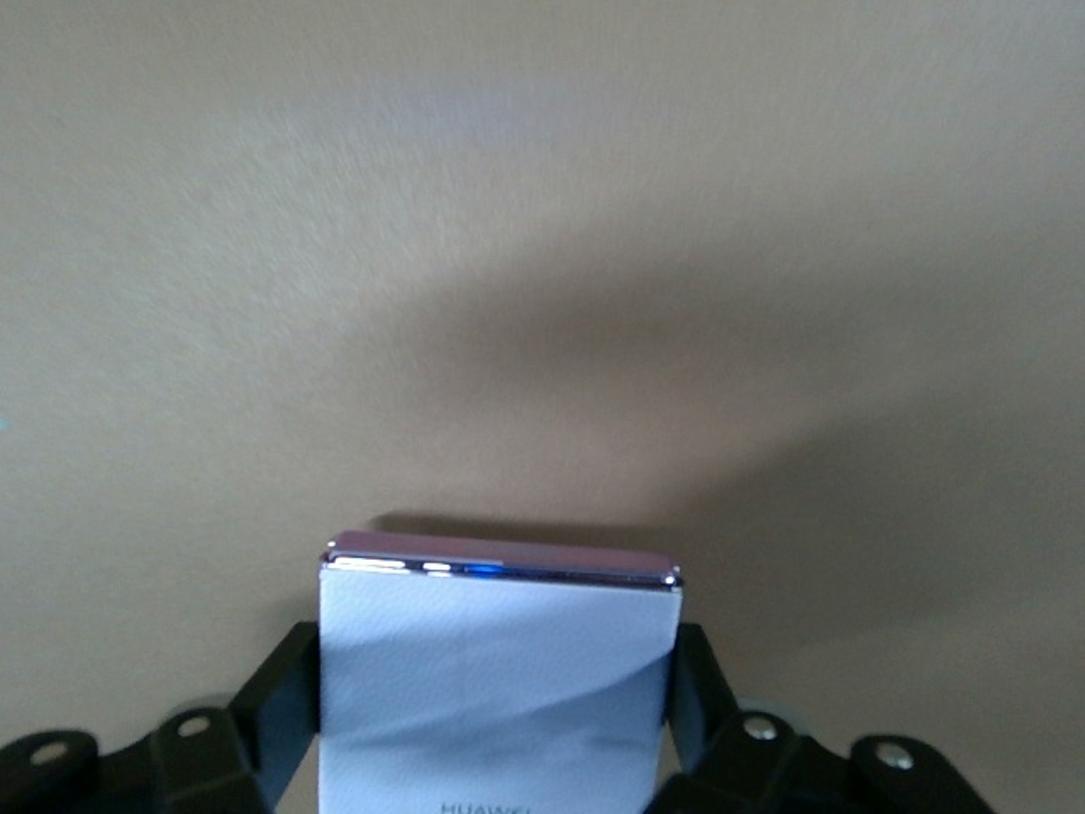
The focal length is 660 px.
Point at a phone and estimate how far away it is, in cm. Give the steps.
Location: (495, 670)
Opposite edges: (321, 672), (667, 675)
Size in pixels = √((667 − 321)² + (675 − 672)²) = 346 px
Physical size ≈ 7.0 cm
Distance = focal length × physical size ÷ size in pixels = 660 × 7.0 ÷ 346 = 13.4 cm
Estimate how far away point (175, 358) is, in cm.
14.5
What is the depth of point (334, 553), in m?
0.129
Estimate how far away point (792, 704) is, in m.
0.160
